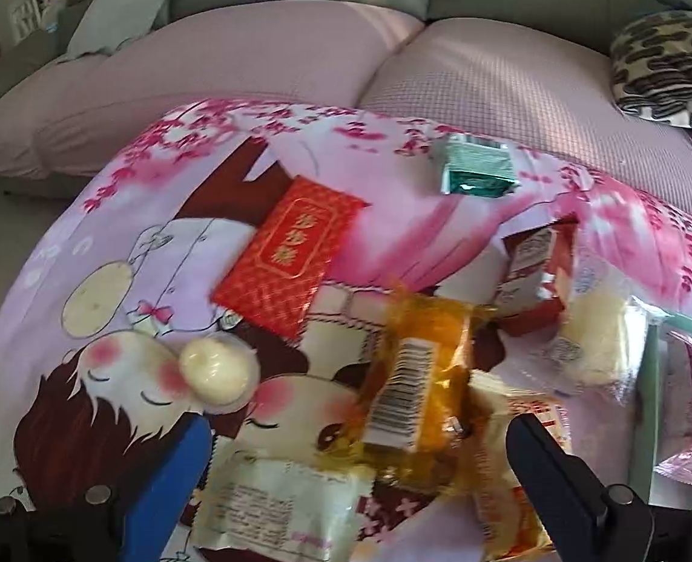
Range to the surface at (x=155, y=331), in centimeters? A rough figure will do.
21
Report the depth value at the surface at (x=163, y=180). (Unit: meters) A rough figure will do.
0.30
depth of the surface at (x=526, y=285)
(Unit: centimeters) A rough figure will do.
20
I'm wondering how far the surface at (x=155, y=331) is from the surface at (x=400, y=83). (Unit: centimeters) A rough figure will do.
41
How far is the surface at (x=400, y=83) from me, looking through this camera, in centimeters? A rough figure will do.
43
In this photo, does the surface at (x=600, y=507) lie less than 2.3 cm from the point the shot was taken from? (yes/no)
no
